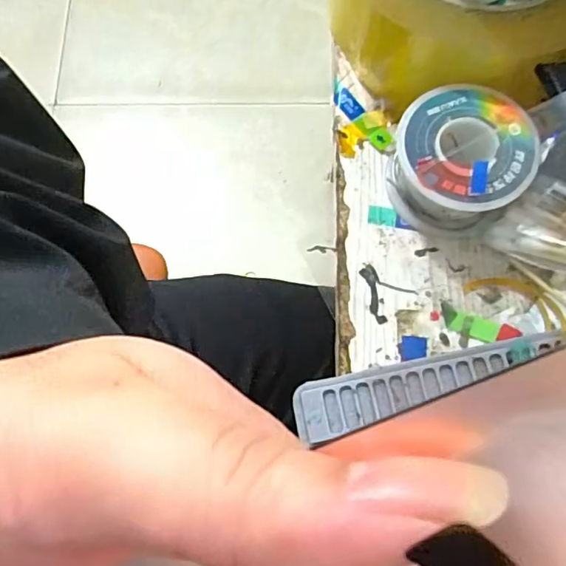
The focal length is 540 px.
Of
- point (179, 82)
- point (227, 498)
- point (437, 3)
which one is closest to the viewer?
point (227, 498)

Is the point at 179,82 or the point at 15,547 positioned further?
the point at 179,82

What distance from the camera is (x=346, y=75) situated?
257mm

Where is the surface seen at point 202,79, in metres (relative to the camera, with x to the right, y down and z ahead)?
(-0.173, -0.435, 1.162)

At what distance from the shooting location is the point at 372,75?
25.2 centimetres

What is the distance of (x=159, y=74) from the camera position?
116.4 centimetres

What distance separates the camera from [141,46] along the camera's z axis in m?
1.166

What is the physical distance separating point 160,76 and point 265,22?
262mm

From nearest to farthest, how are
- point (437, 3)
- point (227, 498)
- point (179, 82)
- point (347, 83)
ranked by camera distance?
point (227, 498), point (437, 3), point (347, 83), point (179, 82)

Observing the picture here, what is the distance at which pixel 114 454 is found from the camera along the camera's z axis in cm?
8.1

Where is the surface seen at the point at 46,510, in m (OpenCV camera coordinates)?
(-0.035, 0.034, 0.081)

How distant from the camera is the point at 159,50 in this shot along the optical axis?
45.96 inches

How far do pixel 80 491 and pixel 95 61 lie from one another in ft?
4.162

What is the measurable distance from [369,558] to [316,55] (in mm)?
1235

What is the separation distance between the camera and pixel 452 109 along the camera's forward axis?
217 mm

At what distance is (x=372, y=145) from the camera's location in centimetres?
24.7

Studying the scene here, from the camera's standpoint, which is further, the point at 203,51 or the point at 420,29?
the point at 203,51

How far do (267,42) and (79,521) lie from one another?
1237 millimetres

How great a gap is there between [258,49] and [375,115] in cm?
102.7

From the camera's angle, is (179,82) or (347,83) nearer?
(347,83)

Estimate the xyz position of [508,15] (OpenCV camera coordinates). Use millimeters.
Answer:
(88, -104, 211)

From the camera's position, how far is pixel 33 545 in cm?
8.3
